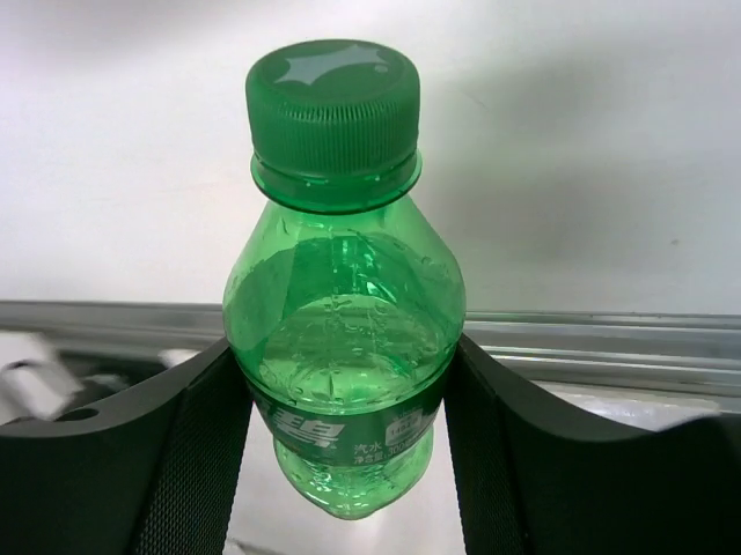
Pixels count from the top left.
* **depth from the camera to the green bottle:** 94 mm
